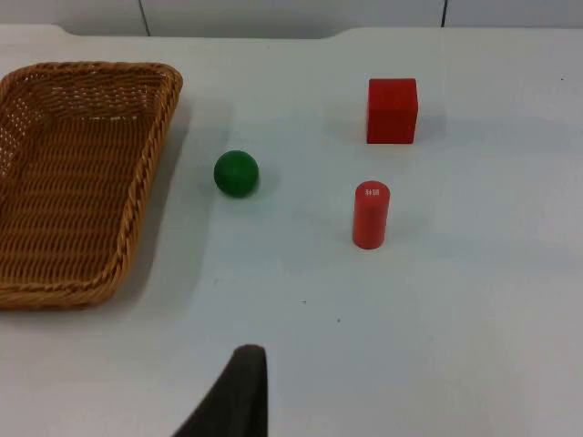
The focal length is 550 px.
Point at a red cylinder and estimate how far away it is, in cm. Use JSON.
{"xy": [371, 215], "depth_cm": 45.3}
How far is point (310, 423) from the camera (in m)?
0.39
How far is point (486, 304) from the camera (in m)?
0.45
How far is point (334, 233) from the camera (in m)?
0.51
